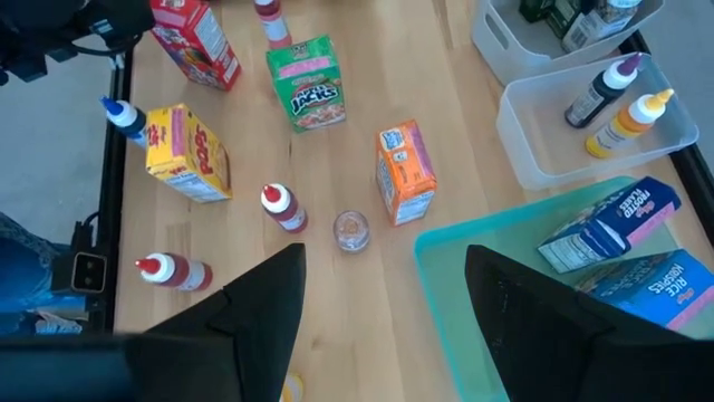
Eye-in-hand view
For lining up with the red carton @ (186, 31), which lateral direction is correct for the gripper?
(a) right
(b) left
b

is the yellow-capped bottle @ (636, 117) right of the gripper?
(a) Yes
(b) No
a

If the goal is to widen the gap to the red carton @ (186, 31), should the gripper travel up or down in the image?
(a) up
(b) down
b

